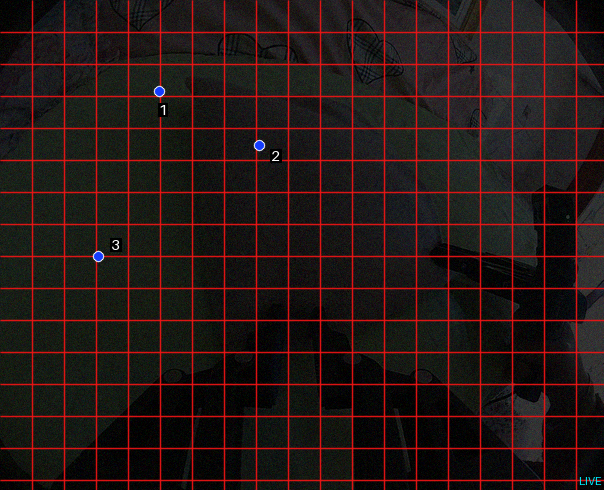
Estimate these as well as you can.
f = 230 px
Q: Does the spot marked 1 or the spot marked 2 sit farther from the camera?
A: The spot marked 1.
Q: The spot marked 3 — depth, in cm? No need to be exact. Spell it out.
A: Eleven centimetres.
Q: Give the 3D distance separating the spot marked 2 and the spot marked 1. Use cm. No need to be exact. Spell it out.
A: Twenty-eight centimetres.
